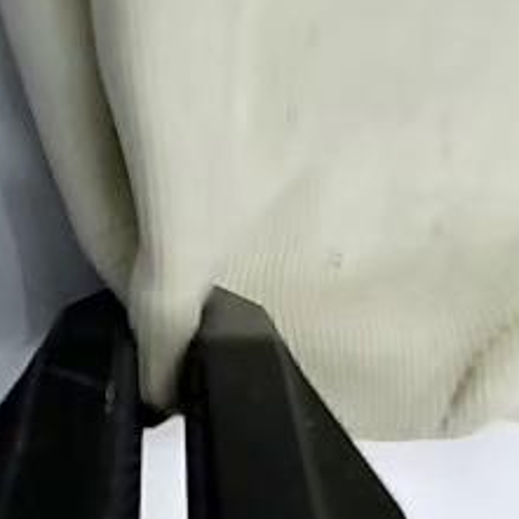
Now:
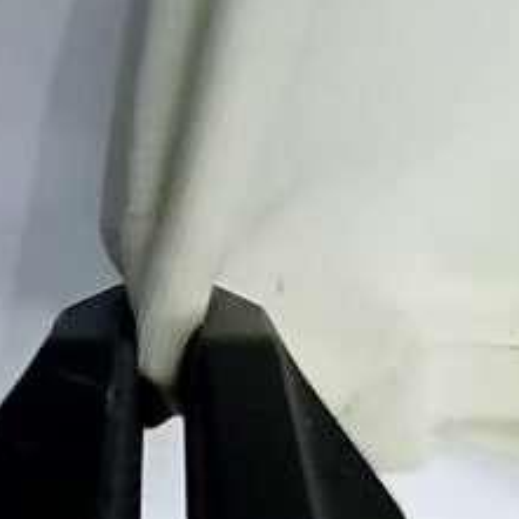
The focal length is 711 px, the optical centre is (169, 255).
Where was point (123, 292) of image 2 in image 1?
on the gripper
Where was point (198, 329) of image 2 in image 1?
on the gripper
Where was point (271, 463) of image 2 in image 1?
on the gripper
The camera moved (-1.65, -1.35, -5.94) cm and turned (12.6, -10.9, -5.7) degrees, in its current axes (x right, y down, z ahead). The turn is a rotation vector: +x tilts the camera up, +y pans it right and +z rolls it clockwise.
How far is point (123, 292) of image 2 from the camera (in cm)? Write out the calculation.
Same point in image 1: it moves with the camera, so can't triangulate
Estimated depth: about 8.5 cm
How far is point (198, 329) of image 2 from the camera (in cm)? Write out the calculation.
Same point in image 1: it moves with the camera, so can't triangulate
Estimated depth: about 7.7 cm
